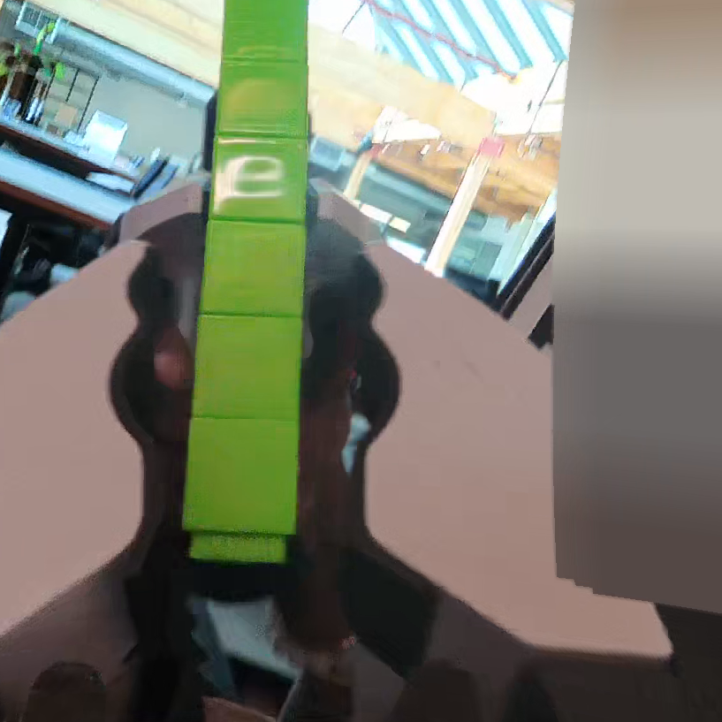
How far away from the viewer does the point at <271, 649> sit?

Somewhere near 0.377 metres.

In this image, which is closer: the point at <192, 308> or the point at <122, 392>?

The point at <122, 392>.

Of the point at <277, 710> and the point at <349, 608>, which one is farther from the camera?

The farther one is the point at <277, 710>.

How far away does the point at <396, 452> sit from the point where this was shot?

0.084 metres.

